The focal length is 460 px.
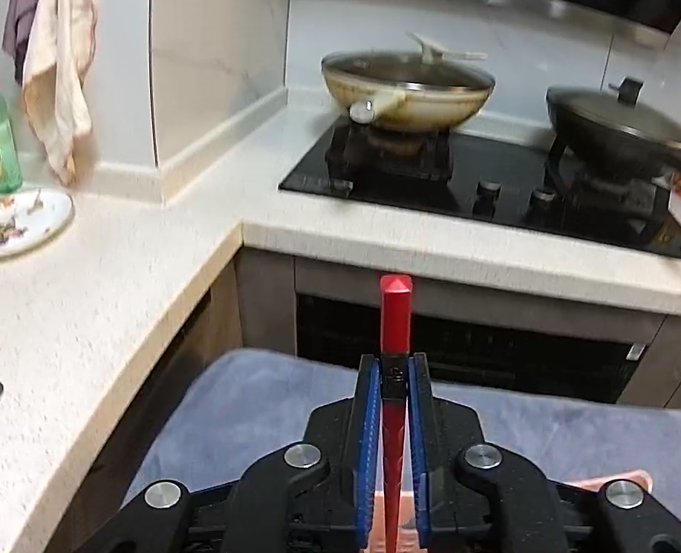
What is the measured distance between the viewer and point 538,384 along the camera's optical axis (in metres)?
0.73

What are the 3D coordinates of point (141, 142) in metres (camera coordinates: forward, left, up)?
(0.620, 0.303, 0.194)

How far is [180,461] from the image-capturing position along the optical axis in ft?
1.28

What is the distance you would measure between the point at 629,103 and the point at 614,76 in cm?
33.1

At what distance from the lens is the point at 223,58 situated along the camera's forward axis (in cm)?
75.5

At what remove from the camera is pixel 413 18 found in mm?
946

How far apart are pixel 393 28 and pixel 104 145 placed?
0.71 meters

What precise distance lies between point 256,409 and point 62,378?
0.20 m

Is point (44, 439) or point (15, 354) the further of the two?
point (15, 354)

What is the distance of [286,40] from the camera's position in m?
1.03

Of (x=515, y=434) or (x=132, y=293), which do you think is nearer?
(x=515, y=434)

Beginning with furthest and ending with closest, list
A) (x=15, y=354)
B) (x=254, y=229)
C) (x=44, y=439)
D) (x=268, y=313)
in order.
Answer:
(x=268, y=313) > (x=254, y=229) > (x=15, y=354) > (x=44, y=439)

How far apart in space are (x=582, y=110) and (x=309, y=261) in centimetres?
52.8

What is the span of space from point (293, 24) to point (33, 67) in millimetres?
695

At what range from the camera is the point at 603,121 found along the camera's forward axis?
63.6 centimetres

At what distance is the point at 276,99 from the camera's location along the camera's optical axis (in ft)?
3.42

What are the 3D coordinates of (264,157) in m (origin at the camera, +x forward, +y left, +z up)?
(0.834, 0.146, 0.221)

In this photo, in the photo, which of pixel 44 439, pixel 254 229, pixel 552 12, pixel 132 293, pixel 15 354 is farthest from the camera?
pixel 552 12

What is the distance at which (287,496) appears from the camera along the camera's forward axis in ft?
0.23

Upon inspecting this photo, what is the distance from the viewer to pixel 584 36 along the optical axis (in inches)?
33.86

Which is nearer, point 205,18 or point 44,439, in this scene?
point 44,439

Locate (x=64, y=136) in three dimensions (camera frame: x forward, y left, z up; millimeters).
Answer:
(577, 423, 201)

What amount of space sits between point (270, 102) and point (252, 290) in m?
0.52
